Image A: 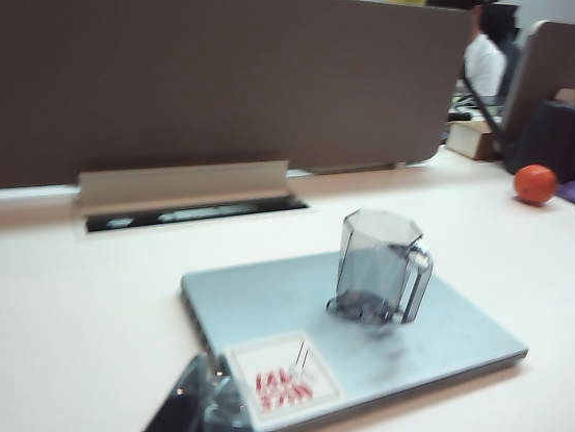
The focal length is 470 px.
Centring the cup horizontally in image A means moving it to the left.
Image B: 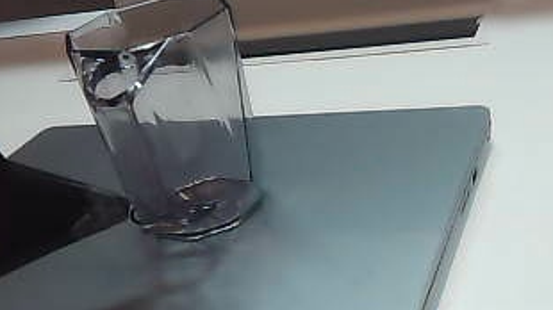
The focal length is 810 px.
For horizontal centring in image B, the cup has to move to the right.
